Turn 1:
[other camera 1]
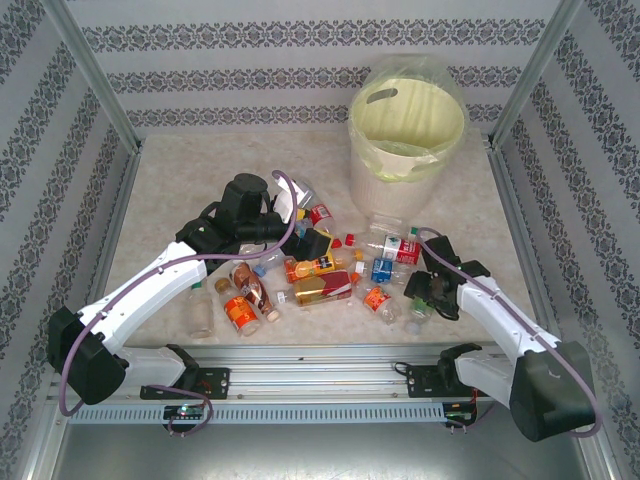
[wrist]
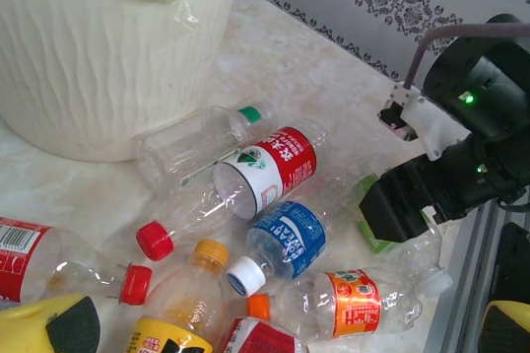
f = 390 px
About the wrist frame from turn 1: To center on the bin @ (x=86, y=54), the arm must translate left.
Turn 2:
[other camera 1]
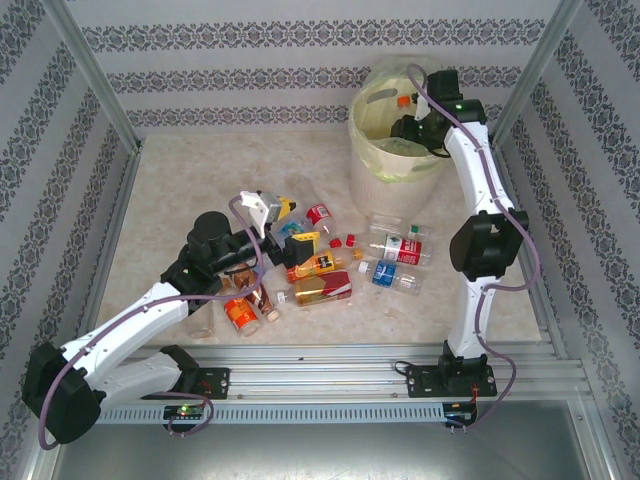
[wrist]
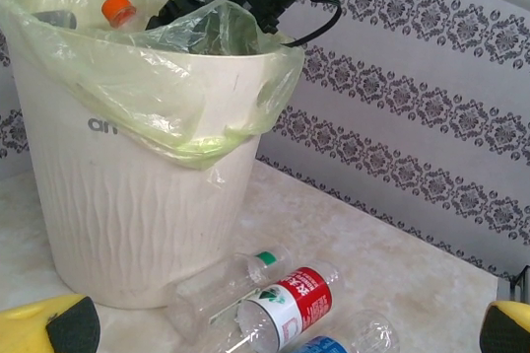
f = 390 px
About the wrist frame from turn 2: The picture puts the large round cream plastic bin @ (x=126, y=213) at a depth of 35 centimetres.
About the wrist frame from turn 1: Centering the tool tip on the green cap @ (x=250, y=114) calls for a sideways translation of 4 centimetres left.
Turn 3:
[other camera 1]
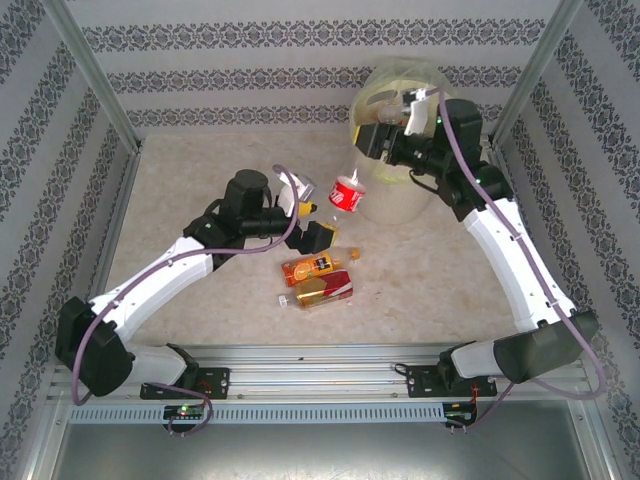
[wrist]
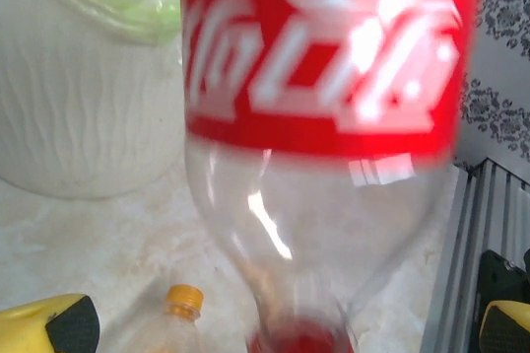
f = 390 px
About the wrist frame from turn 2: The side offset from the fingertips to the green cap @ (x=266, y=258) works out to 3 centimetres left.
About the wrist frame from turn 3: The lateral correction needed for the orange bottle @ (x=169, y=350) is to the left.
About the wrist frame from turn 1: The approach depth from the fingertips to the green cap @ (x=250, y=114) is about 34 centimetres.
